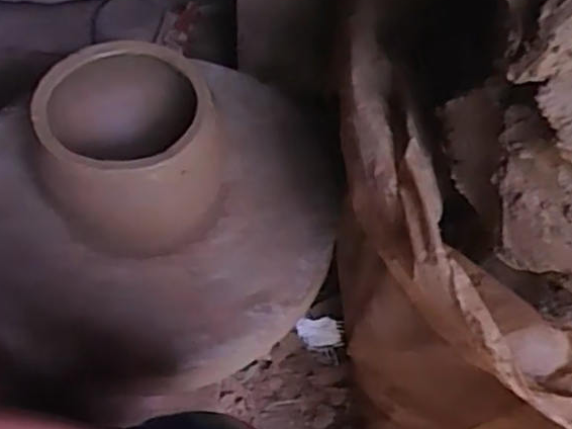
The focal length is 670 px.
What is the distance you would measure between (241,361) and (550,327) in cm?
24.6

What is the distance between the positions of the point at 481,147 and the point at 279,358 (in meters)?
0.377

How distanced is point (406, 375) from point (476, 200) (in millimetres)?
224

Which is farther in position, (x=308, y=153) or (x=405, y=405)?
(x=308, y=153)

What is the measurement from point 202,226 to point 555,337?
30.7 cm

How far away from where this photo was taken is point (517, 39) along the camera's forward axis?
321 millimetres

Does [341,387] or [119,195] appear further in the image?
[341,387]

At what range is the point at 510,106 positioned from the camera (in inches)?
13.71

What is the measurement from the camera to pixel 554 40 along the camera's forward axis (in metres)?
0.305

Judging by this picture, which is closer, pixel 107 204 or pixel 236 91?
pixel 107 204

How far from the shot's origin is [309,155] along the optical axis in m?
0.648

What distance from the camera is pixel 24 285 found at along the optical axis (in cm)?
54.3

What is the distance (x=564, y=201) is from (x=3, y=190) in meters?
0.477

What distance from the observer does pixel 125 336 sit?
0.529 metres

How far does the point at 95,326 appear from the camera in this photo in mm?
533

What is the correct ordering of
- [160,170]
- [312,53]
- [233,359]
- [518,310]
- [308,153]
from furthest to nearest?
[312,53] > [308,153] > [233,359] > [160,170] > [518,310]

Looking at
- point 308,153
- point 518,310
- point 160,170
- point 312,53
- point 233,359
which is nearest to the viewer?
point 518,310

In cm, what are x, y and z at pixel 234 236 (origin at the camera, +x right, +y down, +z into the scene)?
(-4.5, 1.9, 59.3)

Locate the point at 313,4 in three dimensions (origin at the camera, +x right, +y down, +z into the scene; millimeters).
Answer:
(28, -212, 694)

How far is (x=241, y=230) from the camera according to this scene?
59.8 centimetres

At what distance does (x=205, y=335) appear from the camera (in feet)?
1.752

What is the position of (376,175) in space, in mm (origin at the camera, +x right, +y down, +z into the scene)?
(58, -25, 433)

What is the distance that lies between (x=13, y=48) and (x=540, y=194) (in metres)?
0.839
